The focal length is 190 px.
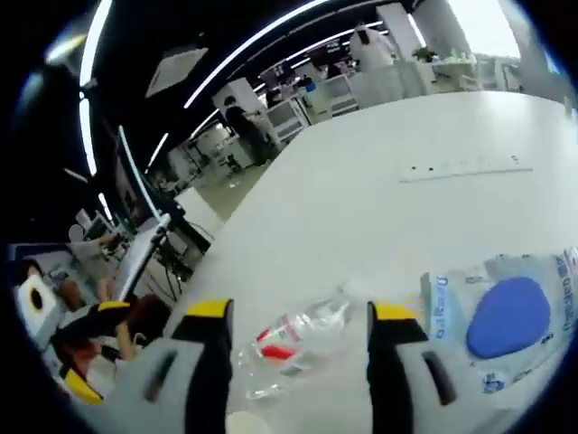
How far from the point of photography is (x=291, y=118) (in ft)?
7.820

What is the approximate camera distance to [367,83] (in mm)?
843

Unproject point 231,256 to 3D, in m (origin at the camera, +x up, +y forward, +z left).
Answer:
(-0.077, 0.381, 0.139)

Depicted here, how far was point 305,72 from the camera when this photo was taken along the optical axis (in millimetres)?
3953

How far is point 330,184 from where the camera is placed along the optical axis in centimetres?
38.4

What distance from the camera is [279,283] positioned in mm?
264

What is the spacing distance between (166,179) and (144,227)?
5.351 meters

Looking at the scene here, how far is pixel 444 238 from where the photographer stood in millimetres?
174

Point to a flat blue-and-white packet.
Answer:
[506,316]

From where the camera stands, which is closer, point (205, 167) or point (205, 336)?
point (205, 336)

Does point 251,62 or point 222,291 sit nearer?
point 222,291

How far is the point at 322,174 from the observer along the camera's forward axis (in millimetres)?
432

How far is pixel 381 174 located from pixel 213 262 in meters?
0.404

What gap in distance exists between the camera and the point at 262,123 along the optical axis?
3024 millimetres

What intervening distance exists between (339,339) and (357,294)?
0.047 metres

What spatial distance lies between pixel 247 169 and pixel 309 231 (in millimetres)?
3961

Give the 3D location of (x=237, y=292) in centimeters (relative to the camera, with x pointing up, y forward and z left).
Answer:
(-12.2, 29.3, 10.2)

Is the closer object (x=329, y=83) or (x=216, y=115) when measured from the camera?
(x=329, y=83)
